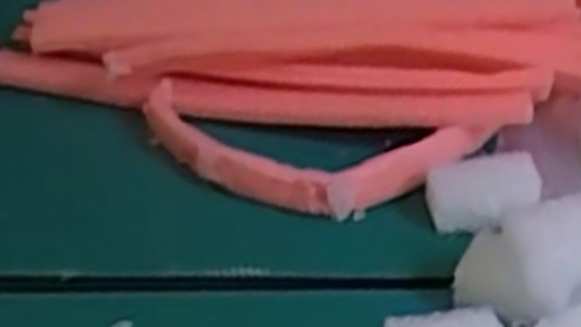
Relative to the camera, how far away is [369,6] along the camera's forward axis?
662 mm

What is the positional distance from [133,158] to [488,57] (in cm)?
19.0

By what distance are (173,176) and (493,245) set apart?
0.169 meters

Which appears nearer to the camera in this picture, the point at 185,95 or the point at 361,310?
the point at 361,310

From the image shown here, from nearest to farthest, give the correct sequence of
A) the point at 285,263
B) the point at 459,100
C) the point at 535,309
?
1. the point at 535,309
2. the point at 285,263
3. the point at 459,100

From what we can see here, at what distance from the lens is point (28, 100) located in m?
0.649

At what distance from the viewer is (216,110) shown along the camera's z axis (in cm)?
63.5

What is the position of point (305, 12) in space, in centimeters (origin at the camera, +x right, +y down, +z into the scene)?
(0.8, -8.0, 62.8)

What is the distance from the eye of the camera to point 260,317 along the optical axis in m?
0.504

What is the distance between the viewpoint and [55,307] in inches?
19.58

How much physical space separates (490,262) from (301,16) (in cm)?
19.4

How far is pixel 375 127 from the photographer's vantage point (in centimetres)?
61.0

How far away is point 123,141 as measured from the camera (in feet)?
2.043

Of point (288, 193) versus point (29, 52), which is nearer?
point (288, 193)

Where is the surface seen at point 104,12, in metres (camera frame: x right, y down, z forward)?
(-0.103, -0.084, 0.663)

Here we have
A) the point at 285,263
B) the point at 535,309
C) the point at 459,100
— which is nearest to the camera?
the point at 535,309

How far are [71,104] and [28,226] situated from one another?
0.241 ft

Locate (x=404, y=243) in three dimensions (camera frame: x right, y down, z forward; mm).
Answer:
(52, 37, 543)

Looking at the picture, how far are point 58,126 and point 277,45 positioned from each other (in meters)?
0.126

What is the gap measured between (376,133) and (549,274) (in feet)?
0.502

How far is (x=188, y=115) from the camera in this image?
0.634 metres

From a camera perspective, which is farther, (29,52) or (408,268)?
(29,52)

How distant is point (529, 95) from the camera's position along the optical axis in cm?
60.3
